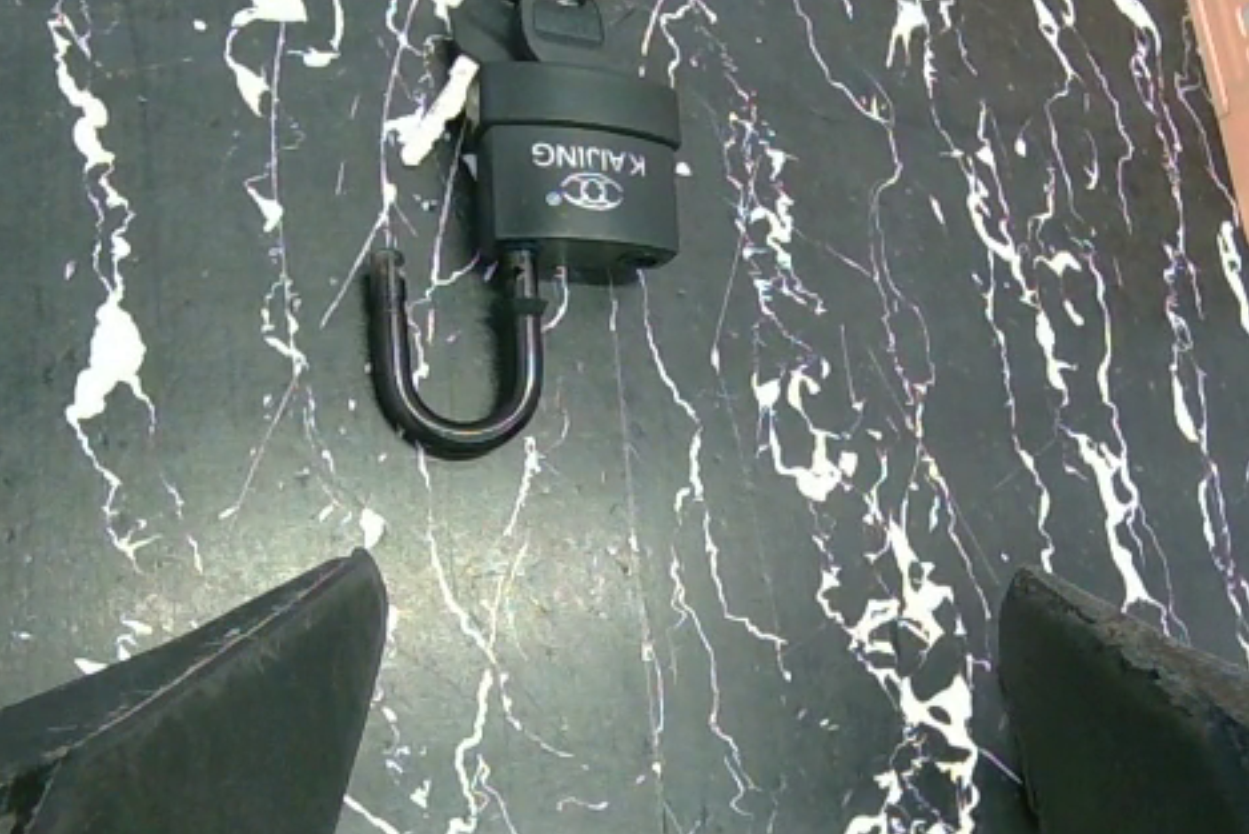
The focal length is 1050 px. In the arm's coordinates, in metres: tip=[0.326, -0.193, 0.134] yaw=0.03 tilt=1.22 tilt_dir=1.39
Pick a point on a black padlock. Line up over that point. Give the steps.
Black padlock: at (576, 142)
Going straight down, the gripper lands at: (444, 663)
Error right in the picture ≈ 0.016 m
Error up in the picture ≈ 0.132 m
Picture right, in the arm's axes = (cos(yaw), sin(yaw)) = (cos(0.03), sin(0.03)) = (1.000, 0.030)
Picture up, in the arm's axes = (-sin(yaw), cos(yaw)) = (-0.030, 1.000)
Move = error right × picture right + error up × picture up = 0.016 × (1.000, 0.030) + 0.132 × (-0.030, 1.000) = (0.012, 0.132) m
Goal = tip + move = (0.326, -0.193) + (0.012, 0.132) = (0.338, -0.061) m
Distance to move = √(0.012² + 0.132²) = 0.133 m
Already lined up (within 0.02 m)? 0.133 ≥ 0.02, so no
